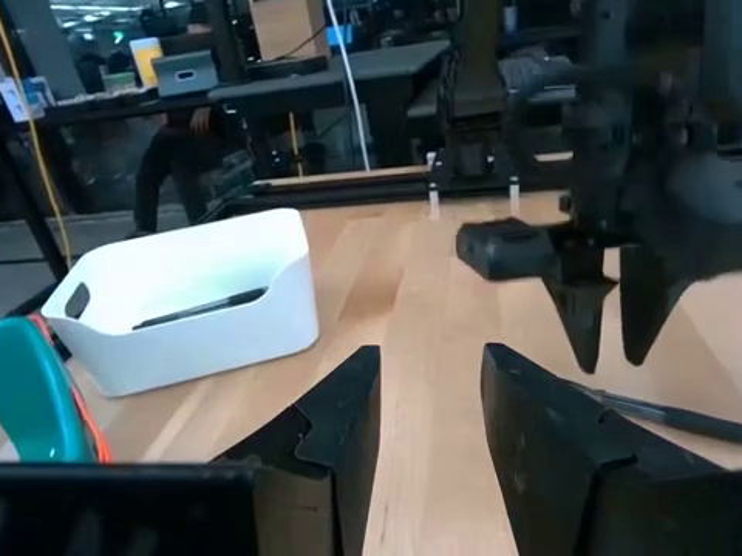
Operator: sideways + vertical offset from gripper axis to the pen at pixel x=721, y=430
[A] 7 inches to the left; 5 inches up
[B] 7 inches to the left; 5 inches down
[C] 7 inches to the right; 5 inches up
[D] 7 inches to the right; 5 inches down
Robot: D
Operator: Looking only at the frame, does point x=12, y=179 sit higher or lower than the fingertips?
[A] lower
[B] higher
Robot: B
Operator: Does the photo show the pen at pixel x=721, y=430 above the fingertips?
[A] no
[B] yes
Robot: A
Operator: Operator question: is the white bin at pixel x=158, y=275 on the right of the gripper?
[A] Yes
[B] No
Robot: B
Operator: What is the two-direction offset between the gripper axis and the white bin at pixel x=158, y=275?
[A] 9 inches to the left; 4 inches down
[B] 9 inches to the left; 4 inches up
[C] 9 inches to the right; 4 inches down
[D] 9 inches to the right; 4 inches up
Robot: A
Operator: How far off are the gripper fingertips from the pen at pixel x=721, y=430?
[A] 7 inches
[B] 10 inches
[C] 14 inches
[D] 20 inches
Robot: B
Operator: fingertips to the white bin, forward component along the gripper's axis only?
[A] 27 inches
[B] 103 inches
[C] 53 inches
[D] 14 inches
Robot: D
